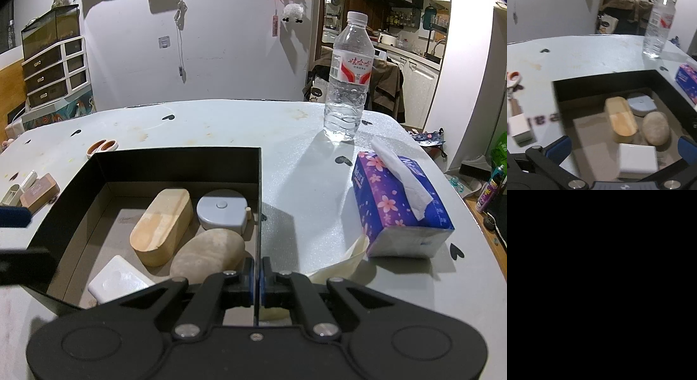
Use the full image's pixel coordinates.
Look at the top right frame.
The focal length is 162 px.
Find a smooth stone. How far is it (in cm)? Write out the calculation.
Pixel: (656, 128)
Endpoints: (642, 134), (669, 125)
Size in pixels = √((669 - 642)² + (134 - 125)²) = 28 px
Physical size ≈ 4.7 cm
Depth = focal length · physical size / size in pixels = 162 · 4.7 / 28 = 27.2 cm
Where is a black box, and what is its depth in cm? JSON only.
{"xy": [603, 80], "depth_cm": 26.9}
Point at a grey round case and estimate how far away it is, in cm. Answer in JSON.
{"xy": [642, 105], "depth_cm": 30.1}
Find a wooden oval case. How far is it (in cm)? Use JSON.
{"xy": [622, 121], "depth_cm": 25.2}
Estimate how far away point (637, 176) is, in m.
0.193
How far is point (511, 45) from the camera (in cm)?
40.6
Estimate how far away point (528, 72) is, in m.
0.331
